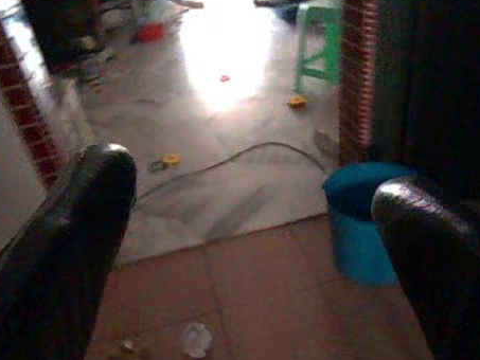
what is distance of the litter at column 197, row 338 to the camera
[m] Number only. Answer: 1.080
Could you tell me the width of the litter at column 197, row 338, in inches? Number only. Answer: 3.2
